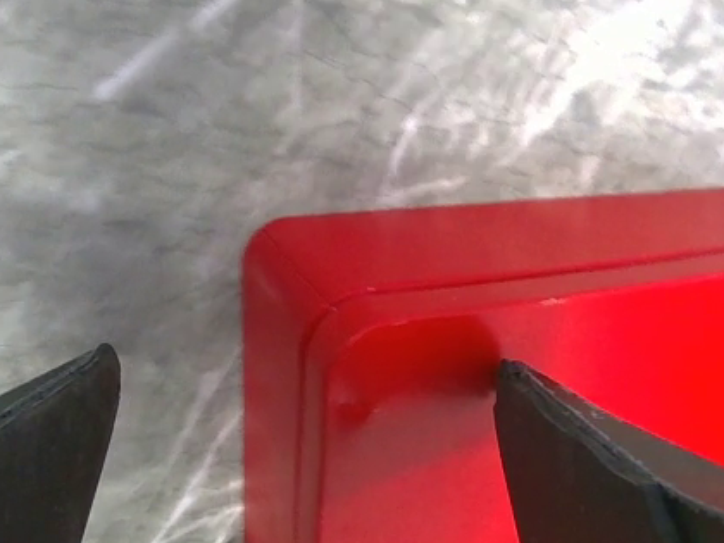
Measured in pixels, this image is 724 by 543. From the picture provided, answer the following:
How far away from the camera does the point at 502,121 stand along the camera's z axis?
0.689 feet

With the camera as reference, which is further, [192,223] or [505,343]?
[192,223]

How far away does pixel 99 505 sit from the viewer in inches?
7.90

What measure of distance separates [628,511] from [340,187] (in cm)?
13.1

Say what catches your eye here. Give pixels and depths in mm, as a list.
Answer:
- red box (612, 319): 158 mm

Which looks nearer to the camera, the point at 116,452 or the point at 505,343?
the point at 505,343

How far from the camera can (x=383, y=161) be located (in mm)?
198

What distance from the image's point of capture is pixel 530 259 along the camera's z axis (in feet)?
0.55

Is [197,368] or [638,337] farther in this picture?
[197,368]

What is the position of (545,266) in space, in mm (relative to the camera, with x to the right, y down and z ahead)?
(44, -1, 164)

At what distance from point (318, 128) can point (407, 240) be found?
0.04m

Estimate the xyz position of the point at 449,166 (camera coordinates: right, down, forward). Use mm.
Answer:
(26, -32, 208)

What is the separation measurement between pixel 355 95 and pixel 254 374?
3.26 inches

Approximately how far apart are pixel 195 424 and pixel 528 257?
0.11 m

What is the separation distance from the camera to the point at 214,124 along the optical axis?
17.4 centimetres

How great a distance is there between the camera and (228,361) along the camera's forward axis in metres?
0.20

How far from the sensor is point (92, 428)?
13.1cm

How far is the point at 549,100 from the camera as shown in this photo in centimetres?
21.4
